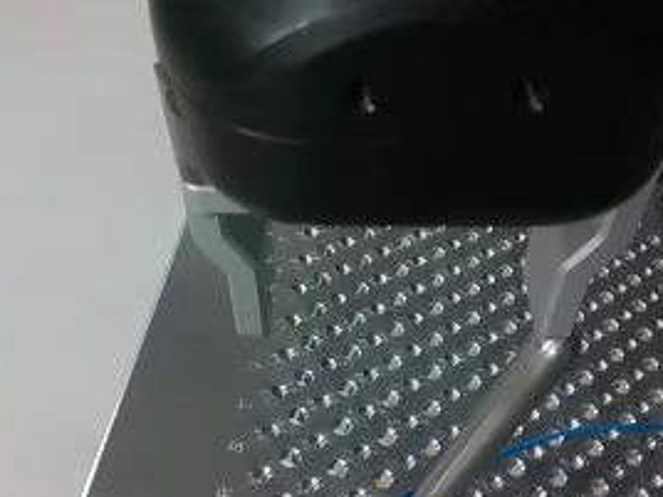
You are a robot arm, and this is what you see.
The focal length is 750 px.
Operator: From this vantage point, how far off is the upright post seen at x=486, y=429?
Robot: 19.7 centimeters
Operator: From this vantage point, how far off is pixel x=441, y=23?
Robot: 7.2 centimeters
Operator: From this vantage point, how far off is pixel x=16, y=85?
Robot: 42.4 centimeters
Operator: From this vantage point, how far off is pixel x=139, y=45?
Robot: 48.0 centimeters
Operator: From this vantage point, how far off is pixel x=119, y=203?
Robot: 38.7 centimeters
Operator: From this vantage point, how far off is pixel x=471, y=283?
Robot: 40.1 centimeters
